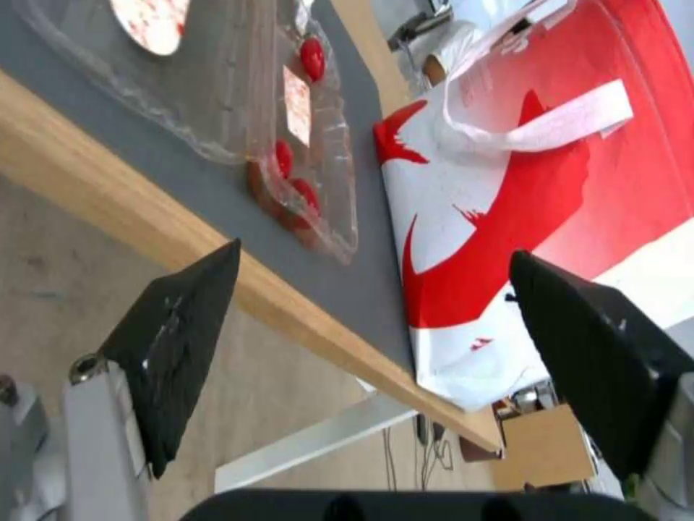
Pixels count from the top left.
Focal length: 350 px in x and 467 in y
<question>Give the depth of the tray near (x=238, y=95) relative to the camera.</question>
<answer>22.9 centimeters</answer>
<question>How far is the tray near (x=238, y=95) from point (x=121, y=362)?</question>
<answer>18.4 centimeters</answer>
<question>Please identify which of point (x=226, y=271) and point (x=311, y=208) is nearest the camera.</question>
<answer>point (x=226, y=271)</answer>
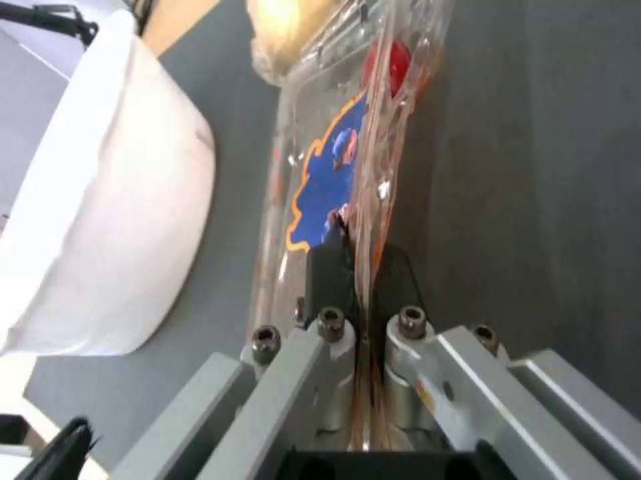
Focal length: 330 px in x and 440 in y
<question>Give the depth of the grey mat near (x=521, y=167) relative to the camera.</question>
<answer>13.2 centimeters</answer>
<question>How far is the grey mat near (x=521, y=167) from point (x=119, y=136)?</question>
<answer>22.1 centimeters</answer>
<question>Please identify which of point (x=119, y=136) and point (x=624, y=268) is nearest the camera.</question>
<answer>point (x=624, y=268)</answer>
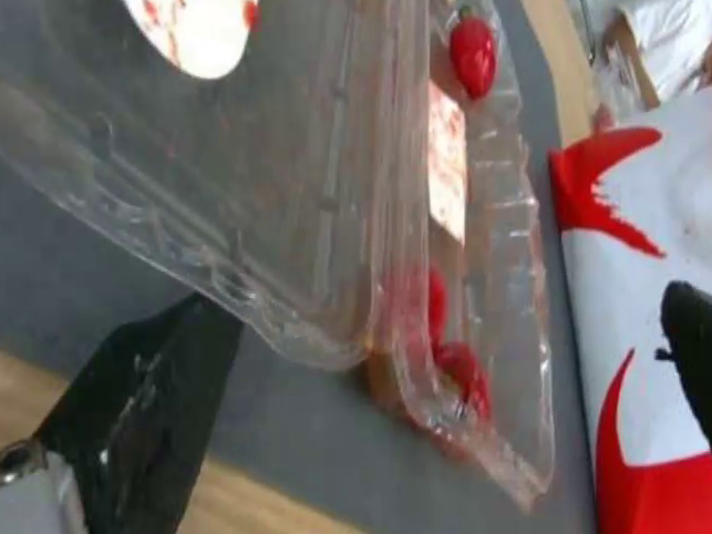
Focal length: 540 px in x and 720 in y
<question>Give the depth of the tray near (x=301, y=121) relative to the camera.</question>
<answer>17.5 centimeters</answer>
<question>How far is point (x=537, y=193) from the tray near (x=301, y=121)?</question>
<answer>25.9 centimeters</answer>
<question>Please identify which of point (x=272, y=64) and point (x=600, y=427) is nearest the camera.</question>
<answer>point (x=272, y=64)</answer>
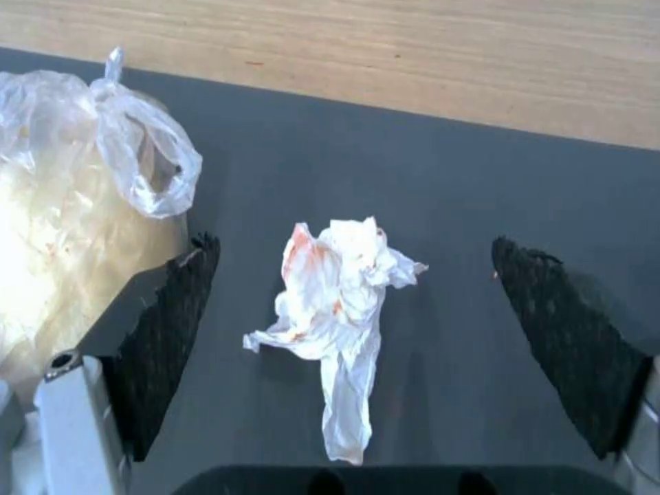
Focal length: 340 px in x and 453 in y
<question>Give the depth of the crumpled white tissue near (x=340, y=309) relative to the camera.</question>
<answer>12.9 centimeters</answer>
<question>How far is the crumpled white tissue near (x=340, y=309) from point (x=263, y=361)?</question>
<answer>4.0 centimeters</answer>
<question>Please identify which of point (x=295, y=32) and point (x=263, y=361) is nearest the camera.</question>
<answer>point (x=263, y=361)</answer>
